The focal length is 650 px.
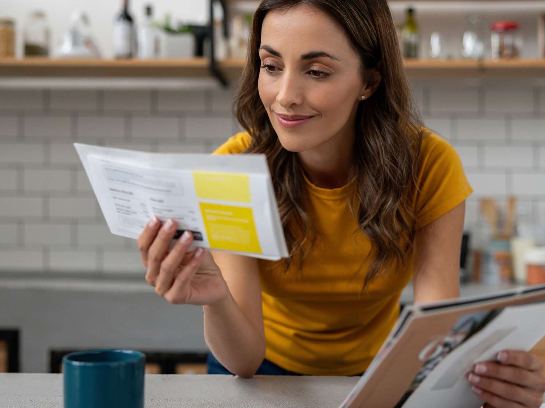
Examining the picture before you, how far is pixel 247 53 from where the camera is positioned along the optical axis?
4.34ft

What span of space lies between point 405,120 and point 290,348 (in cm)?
54

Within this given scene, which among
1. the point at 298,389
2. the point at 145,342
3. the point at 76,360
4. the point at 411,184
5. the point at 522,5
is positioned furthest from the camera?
the point at 522,5

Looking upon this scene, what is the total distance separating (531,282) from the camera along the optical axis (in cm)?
259

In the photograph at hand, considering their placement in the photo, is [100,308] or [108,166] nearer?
[108,166]

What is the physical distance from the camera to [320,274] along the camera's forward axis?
132cm

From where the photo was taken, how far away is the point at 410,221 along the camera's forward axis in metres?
1.27

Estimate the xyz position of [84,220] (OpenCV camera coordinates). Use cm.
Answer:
(-88, 8, 308)

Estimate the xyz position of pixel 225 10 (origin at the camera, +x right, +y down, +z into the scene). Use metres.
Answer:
(-0.22, -0.89, 2.99)

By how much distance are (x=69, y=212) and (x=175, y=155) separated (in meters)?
2.43

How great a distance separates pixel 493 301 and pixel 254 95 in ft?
2.48

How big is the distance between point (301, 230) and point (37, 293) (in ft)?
5.14

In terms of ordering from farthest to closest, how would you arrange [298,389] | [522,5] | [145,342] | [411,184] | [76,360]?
[522,5]
[145,342]
[411,184]
[298,389]
[76,360]

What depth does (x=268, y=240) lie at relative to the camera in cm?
81

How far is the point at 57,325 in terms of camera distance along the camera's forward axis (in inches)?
99.3

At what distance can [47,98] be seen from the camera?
309cm

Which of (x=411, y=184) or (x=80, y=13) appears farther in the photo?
(x=80, y=13)

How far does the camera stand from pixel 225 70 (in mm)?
2776

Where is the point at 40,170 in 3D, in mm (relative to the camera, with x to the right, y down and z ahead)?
(-1097, -159, 3087)

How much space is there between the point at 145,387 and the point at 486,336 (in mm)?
542

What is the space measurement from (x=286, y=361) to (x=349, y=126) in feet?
1.72

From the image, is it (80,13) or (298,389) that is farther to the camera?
(80,13)

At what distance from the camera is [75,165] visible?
10.1 ft
